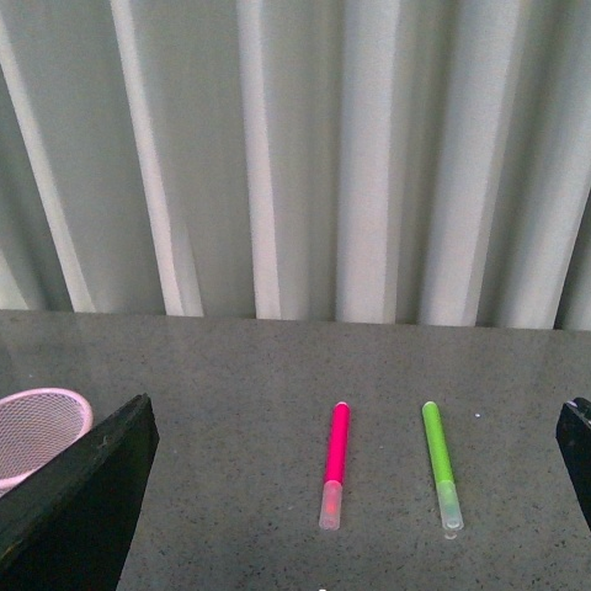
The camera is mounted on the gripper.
The up/down move of the end effector in its own frame that lines it up with the green marker @ x=435, y=434 is 26.1 cm down.
The range from the camera to the pink pen @ x=339, y=434 is 45.0 cm.
Ignoring sideways offset, the green marker @ x=435, y=434 is ahead of the fingertips along the approach axis by 25.3 cm.
